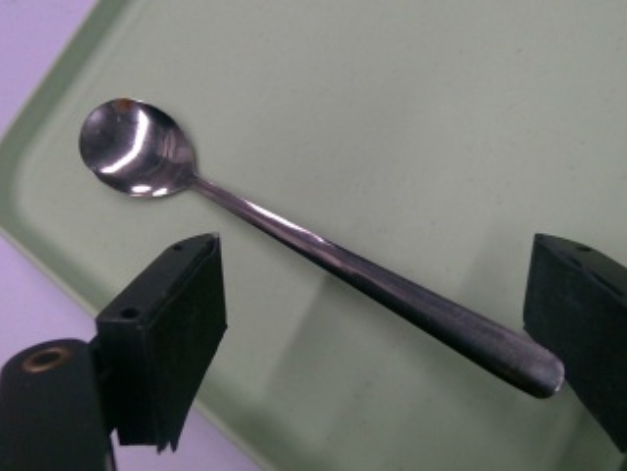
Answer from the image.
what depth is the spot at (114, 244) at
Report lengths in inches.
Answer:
~6.6 in
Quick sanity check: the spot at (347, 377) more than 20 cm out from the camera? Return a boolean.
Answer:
False
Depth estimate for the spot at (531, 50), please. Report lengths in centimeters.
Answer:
~12.9 cm
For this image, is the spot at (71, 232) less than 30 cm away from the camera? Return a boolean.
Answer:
True
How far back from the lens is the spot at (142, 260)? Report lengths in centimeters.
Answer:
~16.0 cm
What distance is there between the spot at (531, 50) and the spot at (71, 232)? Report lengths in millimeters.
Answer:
~184 mm
